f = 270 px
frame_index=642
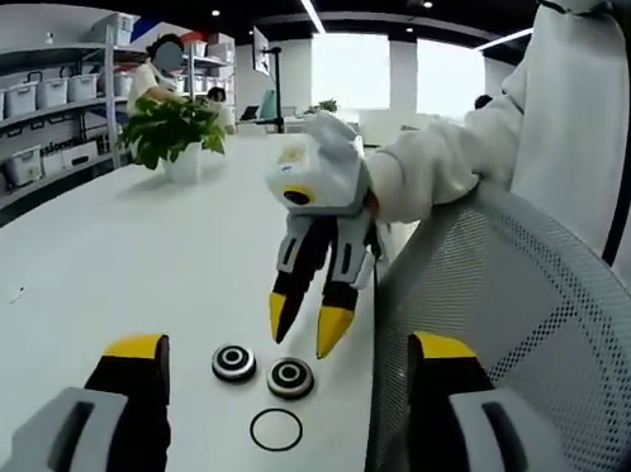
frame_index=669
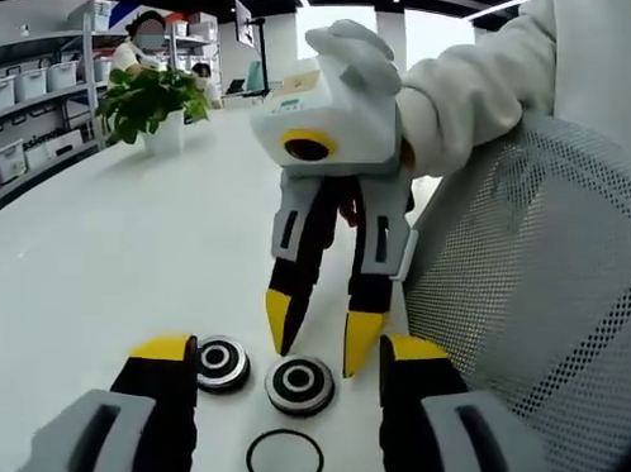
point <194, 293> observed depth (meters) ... 0.238
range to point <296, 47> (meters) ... 4.524
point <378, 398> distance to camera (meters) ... 0.153
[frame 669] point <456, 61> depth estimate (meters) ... 0.179
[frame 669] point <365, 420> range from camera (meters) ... 0.140
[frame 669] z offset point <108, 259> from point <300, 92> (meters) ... 0.165
